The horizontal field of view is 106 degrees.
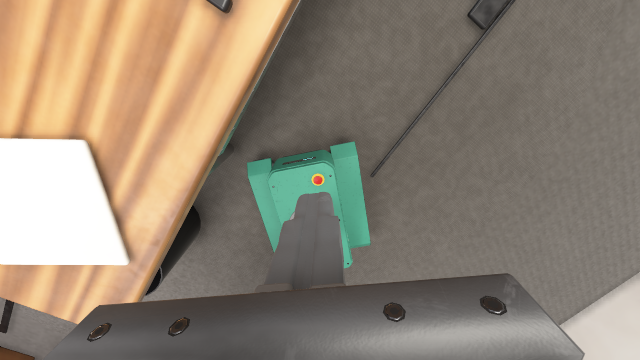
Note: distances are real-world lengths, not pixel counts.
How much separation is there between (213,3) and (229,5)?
0.60 inches

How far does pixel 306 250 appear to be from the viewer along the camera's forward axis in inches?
3.87

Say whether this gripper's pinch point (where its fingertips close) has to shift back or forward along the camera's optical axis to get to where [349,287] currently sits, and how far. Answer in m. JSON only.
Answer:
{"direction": "back", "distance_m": 0.090}

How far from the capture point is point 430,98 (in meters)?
1.022

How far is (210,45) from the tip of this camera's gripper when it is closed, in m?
0.240

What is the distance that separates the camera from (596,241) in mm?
1326

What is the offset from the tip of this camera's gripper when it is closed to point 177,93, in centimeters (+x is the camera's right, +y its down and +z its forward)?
(-16.9, -12.1, 14.1)

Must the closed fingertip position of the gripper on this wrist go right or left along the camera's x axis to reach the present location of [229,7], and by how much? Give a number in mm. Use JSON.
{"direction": "left", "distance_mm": 91}

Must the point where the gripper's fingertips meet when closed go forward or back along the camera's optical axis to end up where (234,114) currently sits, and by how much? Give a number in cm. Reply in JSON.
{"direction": "forward", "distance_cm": 15.8}

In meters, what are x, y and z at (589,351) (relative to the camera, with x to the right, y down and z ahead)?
(1.576, 1.003, 1.425)

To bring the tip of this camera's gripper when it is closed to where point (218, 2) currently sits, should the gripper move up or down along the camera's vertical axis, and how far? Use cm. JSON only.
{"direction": "up", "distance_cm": 19.5}

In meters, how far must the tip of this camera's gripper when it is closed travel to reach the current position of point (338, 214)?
0.821

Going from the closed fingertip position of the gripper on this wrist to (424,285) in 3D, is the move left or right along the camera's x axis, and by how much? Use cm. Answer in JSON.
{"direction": "right", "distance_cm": 2.7}

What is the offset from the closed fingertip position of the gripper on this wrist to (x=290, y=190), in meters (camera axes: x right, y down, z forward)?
(-0.109, 0.023, 0.765)

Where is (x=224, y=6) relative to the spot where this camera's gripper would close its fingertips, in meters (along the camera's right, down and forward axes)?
(-0.095, -0.192, 0.095)

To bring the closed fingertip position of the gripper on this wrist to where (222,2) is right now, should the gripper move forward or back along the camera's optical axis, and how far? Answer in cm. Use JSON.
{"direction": "forward", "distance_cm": 9.3}

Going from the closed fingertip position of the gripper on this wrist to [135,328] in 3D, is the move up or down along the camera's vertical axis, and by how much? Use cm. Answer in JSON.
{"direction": "down", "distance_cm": 1.9}

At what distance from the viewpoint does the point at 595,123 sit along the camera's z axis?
3.519 ft
